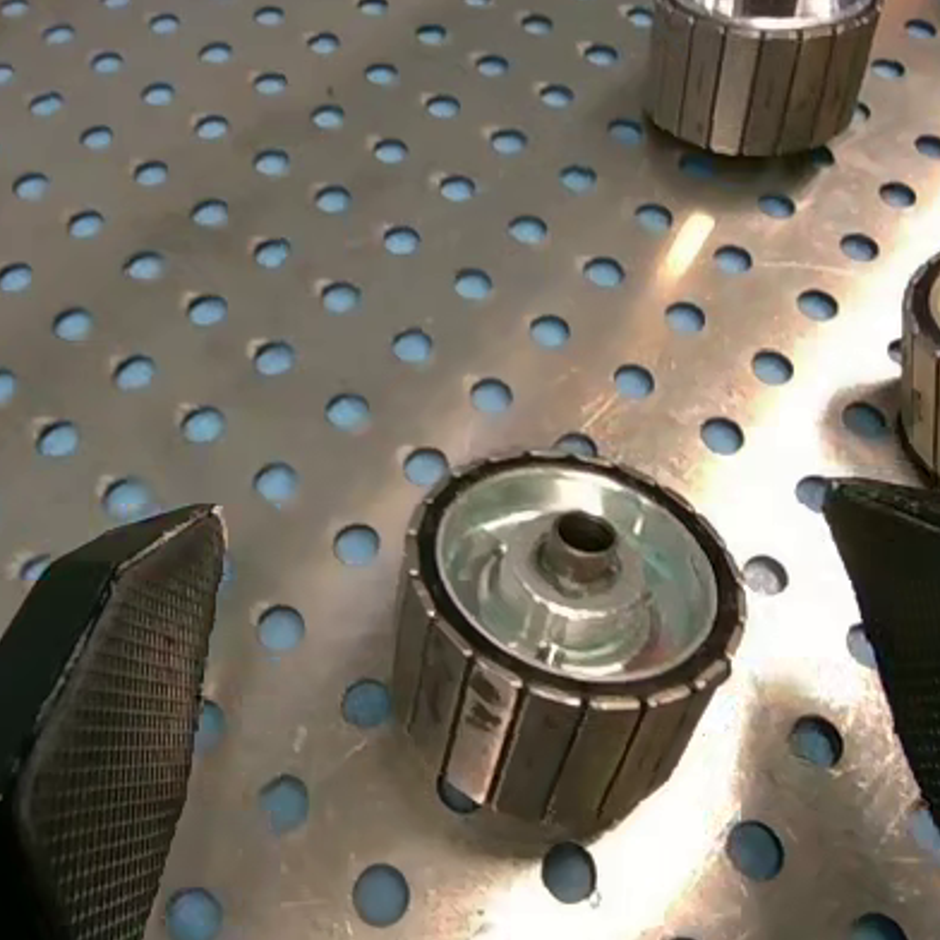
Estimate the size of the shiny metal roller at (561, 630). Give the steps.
Physical span ≈ 4.1 cm
Edge pixels: (512, 816), (606, 464)
Span in pixels = √((606 - 512)² + (816 - 464)²) = 364 px
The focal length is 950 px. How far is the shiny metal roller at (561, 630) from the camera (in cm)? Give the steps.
Depth = focal length × physical span / span in pixels = 950 × 4.1 / 364 = 10.7 cm
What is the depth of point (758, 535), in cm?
13.3
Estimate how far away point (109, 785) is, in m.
0.071
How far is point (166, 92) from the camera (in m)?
0.196
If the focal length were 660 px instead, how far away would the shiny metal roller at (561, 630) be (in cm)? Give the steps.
Depth = focal length × physical span / span in pixels = 660 × 4.1 / 364 = 7.4 cm
